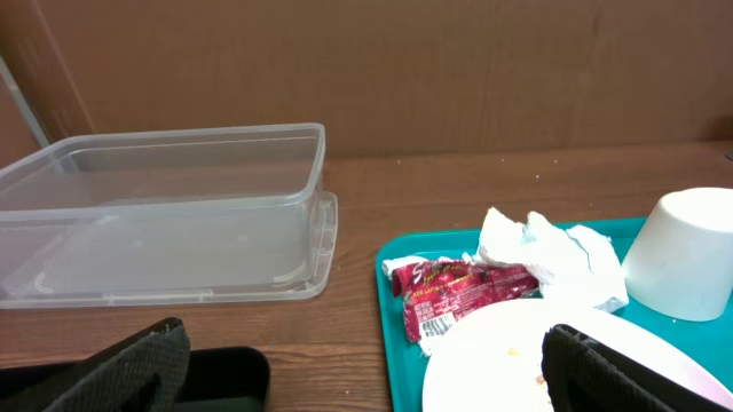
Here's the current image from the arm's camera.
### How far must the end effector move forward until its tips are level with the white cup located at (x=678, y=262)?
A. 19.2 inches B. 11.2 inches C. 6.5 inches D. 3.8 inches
C.

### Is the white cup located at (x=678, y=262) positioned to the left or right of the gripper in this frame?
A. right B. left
A.

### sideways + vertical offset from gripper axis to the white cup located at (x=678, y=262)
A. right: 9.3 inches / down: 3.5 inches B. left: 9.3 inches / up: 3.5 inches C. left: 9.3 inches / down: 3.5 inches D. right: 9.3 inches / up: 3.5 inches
A.

